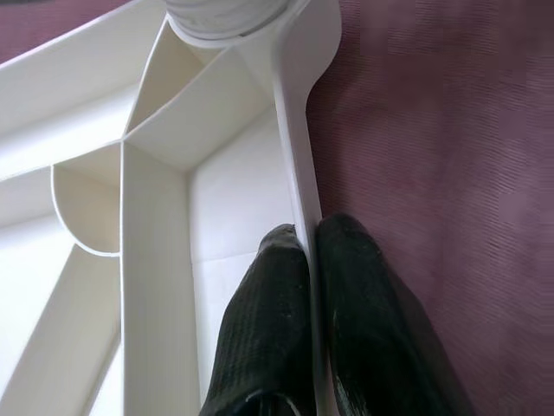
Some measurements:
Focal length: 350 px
At what distance from the camera does the point at (176, 125) appear, in millimetres? About 135 mm.
At what distance from the camera does the point at (321, 347) appear, in millimetres? About 71 mm.
At what distance from the camera does the point at (331, 124) appear, in millimetres? About 132 mm.
At what distance from the camera does the point at (138, 172) appear, in millimetres? About 138 mm.
At what distance from the camera does the point at (150, 127) appear, in millimetres? About 133 mm.
At what distance from the camera does the point at (424, 318) appear, in millimetres? About 61 mm.
How far does the point at (500, 20) lie from the point of view of this shot, in millimetres? About 118 mm.
Work out how far the point at (138, 172) is from the point at (424, 318). Measure in millimetres. About 116 mm.
